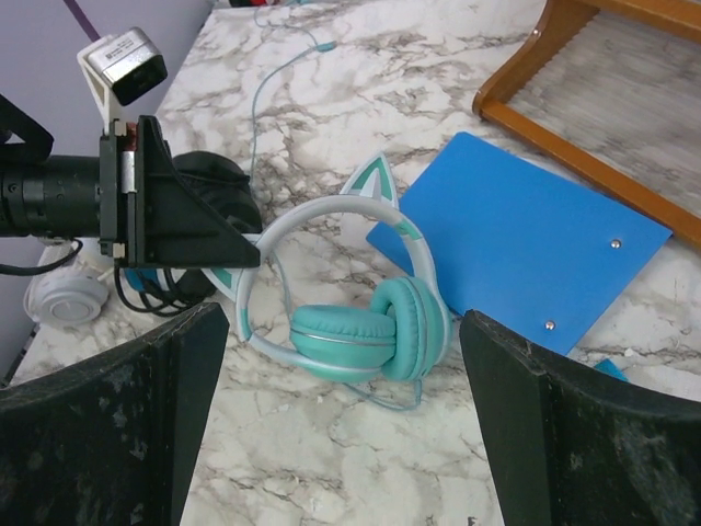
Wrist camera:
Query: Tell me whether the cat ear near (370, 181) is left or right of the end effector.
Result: right
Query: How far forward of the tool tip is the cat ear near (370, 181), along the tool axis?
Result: approx. 8.1 inches
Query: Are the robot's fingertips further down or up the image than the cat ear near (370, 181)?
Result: down
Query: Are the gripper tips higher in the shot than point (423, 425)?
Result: yes
